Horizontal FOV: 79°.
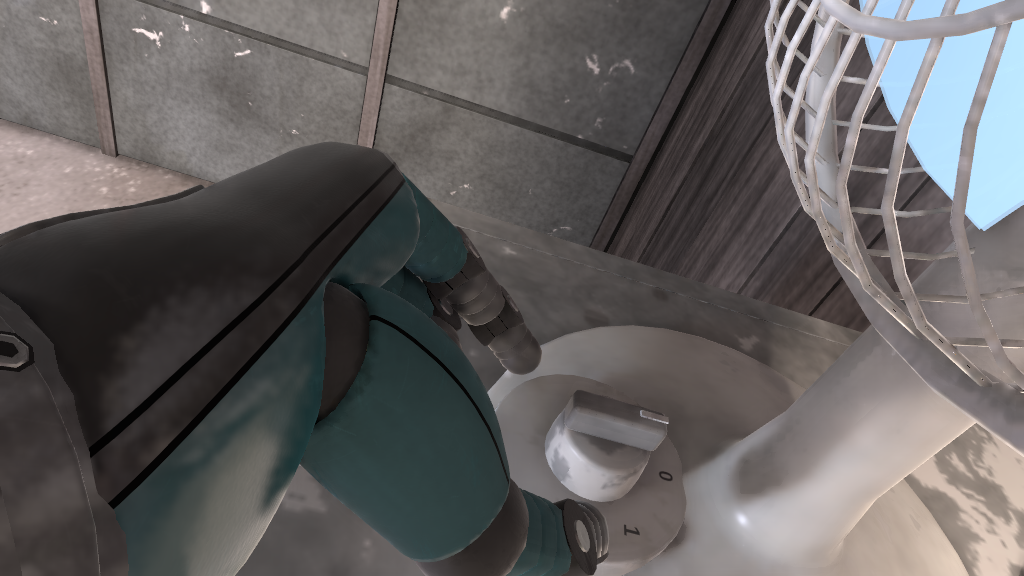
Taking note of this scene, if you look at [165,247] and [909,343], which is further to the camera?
[909,343]

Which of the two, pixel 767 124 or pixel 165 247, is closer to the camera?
pixel 165 247

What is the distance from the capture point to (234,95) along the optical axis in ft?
4.710

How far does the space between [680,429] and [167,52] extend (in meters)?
1.530

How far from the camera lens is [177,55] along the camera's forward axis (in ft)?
4.551

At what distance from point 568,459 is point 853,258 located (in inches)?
4.23

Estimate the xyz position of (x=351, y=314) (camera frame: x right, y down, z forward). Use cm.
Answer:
(-2.3, 0.4, 9.0)

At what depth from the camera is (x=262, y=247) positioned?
79mm

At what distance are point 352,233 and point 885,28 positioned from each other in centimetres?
8.6

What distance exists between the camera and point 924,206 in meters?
0.559

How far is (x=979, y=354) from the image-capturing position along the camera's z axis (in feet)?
0.465

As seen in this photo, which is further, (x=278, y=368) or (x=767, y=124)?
(x=767, y=124)

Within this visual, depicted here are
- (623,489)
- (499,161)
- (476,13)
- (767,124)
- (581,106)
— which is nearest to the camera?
(623,489)

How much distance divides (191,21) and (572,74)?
2.689ft

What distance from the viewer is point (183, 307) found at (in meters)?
0.065

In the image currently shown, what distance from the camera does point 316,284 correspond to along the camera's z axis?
8.5 centimetres

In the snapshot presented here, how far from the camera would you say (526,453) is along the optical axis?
199 mm

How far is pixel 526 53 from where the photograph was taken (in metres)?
1.307

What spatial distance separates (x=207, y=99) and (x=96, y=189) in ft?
1.124

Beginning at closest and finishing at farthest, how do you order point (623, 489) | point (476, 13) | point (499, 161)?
point (623, 489) → point (476, 13) → point (499, 161)

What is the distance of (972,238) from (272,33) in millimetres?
1442

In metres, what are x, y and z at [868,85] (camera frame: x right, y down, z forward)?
(0.055, -0.031, 0.097)

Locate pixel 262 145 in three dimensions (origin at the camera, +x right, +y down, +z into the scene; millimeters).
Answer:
(-603, -344, 1513)
